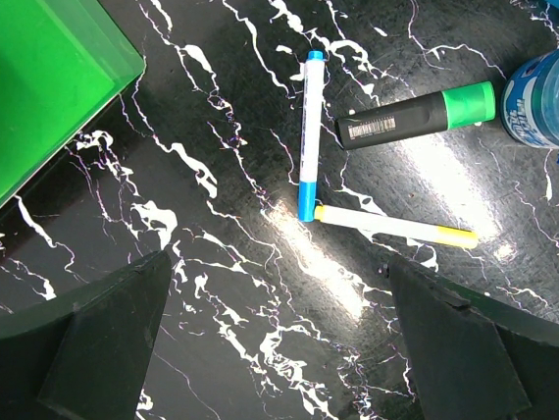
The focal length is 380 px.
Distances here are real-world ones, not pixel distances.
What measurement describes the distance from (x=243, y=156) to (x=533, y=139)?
0.660 feet

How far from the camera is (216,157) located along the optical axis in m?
0.30

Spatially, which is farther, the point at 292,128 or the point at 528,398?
the point at 292,128

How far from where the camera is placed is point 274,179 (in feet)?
0.97

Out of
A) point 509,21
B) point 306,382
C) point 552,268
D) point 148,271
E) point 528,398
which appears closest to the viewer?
point 528,398

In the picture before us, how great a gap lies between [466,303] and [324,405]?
0.28 m

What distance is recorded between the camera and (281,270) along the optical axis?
0.31 meters

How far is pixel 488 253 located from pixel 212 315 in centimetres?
22.8

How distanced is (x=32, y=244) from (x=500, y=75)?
1.296 ft

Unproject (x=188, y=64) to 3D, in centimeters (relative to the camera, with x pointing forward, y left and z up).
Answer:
(28.7, 6.8, 10.9)

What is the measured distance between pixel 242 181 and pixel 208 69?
87 millimetres

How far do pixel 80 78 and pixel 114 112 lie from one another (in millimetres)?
33

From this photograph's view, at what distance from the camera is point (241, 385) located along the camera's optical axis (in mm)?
334

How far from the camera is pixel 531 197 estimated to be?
279 millimetres

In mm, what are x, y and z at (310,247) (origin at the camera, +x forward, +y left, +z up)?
(304, -25, -30)

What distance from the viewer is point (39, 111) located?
298mm

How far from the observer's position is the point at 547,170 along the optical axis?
27.4cm

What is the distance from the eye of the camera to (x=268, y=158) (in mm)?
294

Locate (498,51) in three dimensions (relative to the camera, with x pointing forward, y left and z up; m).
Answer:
(0.263, -0.153, 0.111)

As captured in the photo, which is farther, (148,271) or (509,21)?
(509,21)

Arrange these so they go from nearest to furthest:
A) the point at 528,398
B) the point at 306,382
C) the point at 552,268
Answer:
the point at 528,398
the point at 552,268
the point at 306,382

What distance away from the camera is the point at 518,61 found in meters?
0.26

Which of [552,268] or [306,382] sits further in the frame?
[306,382]
